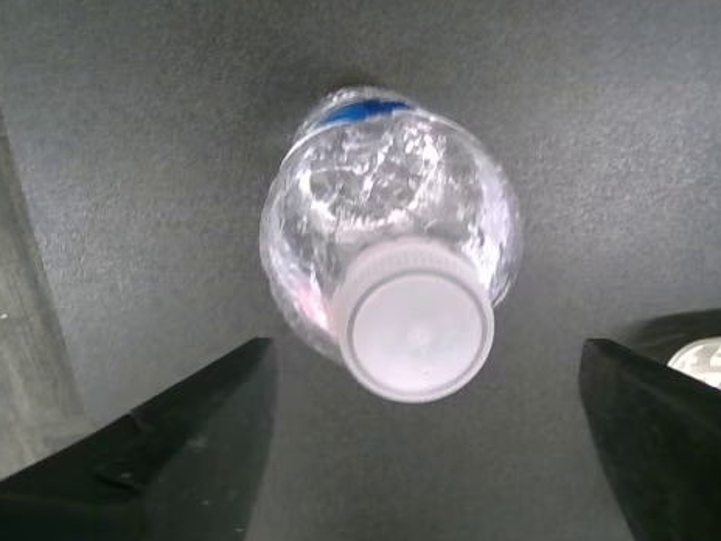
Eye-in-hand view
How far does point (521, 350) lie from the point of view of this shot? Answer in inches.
13.1 inches

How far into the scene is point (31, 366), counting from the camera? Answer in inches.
53.5 inches

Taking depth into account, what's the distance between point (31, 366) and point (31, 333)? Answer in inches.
3.2 inches

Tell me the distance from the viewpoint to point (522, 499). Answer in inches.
14.4 inches

